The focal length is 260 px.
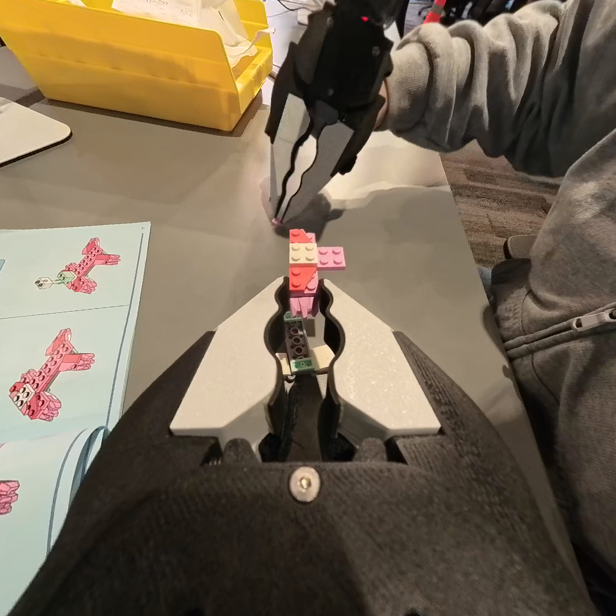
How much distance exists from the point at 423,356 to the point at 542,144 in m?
0.369

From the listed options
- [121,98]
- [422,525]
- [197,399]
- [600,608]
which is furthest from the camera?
[121,98]

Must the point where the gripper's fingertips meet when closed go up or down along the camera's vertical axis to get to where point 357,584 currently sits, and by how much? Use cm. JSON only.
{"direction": "down", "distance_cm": 5.7}

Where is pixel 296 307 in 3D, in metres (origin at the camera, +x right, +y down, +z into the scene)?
(-0.006, 0.000, 0.140)

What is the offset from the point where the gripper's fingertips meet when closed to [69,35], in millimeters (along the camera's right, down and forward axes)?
(-274, -297, 144)

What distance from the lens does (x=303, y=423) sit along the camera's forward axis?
168 mm

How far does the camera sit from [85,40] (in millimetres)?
298

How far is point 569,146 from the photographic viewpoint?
0.896ft

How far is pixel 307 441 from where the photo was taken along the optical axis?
0.532ft

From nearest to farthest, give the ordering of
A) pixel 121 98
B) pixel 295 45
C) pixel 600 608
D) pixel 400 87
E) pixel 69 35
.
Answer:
1. pixel 600 608
2. pixel 295 45
3. pixel 400 87
4. pixel 69 35
5. pixel 121 98

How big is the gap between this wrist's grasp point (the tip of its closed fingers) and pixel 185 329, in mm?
106

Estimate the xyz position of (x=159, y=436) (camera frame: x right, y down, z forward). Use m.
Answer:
(-0.035, 0.031, 0.062)

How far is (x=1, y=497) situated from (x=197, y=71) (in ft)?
1.359

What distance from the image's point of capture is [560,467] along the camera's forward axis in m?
0.167

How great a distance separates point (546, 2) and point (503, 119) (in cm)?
9.9

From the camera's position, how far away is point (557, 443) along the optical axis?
0.561 ft

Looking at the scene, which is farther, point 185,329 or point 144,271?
point 144,271

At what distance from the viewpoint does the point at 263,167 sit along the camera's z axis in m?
0.328

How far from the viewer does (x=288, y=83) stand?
21.5cm

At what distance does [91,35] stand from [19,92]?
17.9 cm

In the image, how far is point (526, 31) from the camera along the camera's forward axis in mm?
243

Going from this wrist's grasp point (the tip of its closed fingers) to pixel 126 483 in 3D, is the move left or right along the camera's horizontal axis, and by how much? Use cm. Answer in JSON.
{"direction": "left", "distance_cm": 3.8}

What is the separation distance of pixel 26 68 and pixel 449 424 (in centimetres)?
58.6

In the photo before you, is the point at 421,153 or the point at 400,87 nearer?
the point at 400,87

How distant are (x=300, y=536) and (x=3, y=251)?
31.6 centimetres

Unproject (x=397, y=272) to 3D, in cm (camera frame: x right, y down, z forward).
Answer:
(8.7, -3.5, 25.2)

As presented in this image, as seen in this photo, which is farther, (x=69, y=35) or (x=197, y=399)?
(x=69, y=35)
